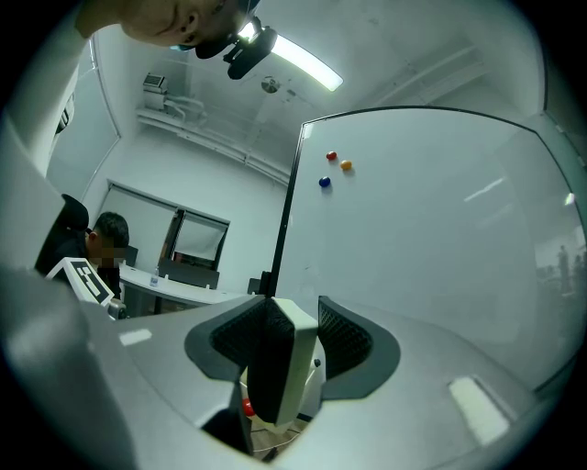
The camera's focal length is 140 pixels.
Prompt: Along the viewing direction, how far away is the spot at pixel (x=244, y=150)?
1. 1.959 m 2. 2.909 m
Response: 1

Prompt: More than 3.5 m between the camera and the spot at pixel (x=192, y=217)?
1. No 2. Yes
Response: 1

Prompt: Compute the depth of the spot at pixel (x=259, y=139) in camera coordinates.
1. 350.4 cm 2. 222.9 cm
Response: 2

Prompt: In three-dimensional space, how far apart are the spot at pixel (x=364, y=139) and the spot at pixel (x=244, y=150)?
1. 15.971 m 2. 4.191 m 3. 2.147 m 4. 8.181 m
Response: 3

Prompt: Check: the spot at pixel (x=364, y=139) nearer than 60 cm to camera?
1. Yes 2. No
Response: 1

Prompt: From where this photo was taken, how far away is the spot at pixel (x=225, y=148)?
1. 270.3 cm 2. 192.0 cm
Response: 2

